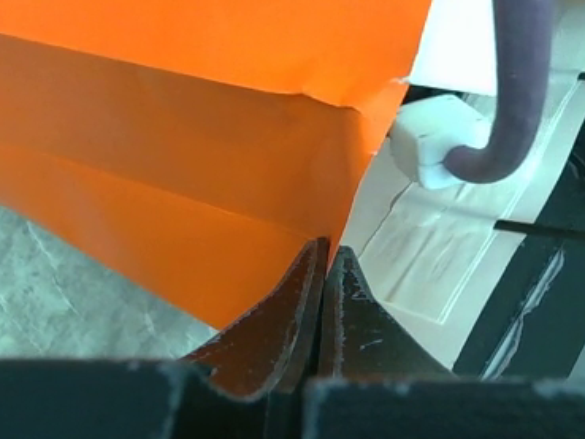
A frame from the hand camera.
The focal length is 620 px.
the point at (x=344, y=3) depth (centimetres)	12.3
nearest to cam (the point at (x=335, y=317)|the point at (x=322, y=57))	point at (x=335, y=317)
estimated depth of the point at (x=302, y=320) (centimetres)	9.7
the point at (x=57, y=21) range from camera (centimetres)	15.0
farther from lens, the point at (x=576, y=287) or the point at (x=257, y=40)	point at (x=576, y=287)
